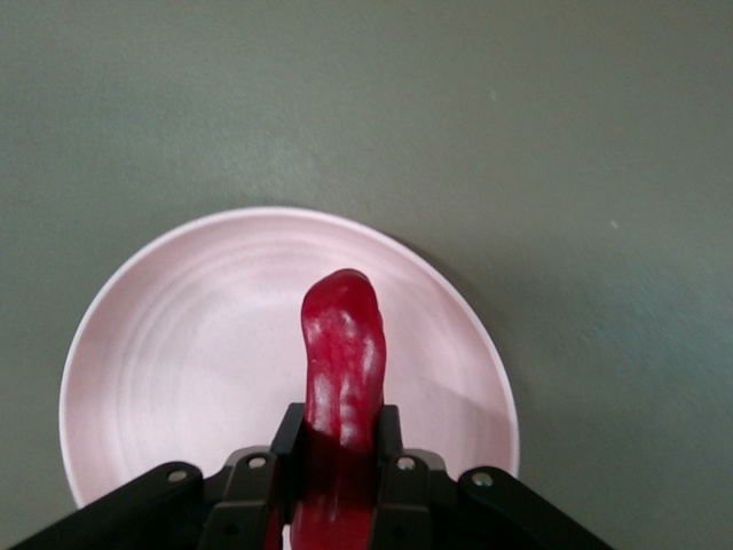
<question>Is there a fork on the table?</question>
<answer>No, there isn't one.</answer>
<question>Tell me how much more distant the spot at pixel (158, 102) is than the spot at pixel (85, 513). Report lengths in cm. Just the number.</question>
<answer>10.3</answer>
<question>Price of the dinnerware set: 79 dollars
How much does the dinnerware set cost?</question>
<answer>The dinnerware set costs 79 dollars.</answer>
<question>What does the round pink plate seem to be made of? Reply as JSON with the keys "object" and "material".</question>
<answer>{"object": "plate", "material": "plastic or ceramic"}</answer>
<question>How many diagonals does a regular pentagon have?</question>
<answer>A regular pentagon has five diagonals.</answer>
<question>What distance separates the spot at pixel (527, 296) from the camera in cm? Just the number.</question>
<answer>19.5</answer>
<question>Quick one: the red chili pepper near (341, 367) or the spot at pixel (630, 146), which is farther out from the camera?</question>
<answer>spot at pixel (630, 146)</answer>
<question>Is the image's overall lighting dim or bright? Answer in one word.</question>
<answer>Dim</answer>
